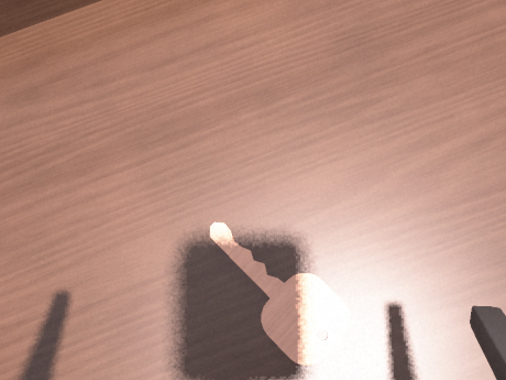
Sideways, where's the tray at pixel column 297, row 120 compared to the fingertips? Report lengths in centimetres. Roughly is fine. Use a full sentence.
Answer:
The side offset from the fingertips to the tray at pixel column 297, row 120 works out to 2 cm right.
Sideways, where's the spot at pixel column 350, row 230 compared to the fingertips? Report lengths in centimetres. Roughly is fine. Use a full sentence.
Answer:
The side offset from the fingertips to the spot at pixel column 350, row 230 works out to 4 cm right.
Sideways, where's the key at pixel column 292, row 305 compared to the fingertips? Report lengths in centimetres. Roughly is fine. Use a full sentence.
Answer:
The side offset from the fingertips to the key at pixel column 292, row 305 works out to 2 cm right.
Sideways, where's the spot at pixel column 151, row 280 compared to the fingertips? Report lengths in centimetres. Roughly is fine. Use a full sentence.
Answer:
The side offset from the fingertips to the spot at pixel column 151, row 280 works out to 3 cm left.
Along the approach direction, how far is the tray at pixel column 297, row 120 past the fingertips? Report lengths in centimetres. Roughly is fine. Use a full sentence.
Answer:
Depth-wise, along the approach, the tray at pixel column 297, row 120 lies in front of the fingers by 12 cm.
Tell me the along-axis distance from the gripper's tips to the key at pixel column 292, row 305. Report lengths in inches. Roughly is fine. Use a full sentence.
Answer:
Depth-wise, along the approach, the key at pixel column 292, row 305 lies in front of the fingers by 3 in.
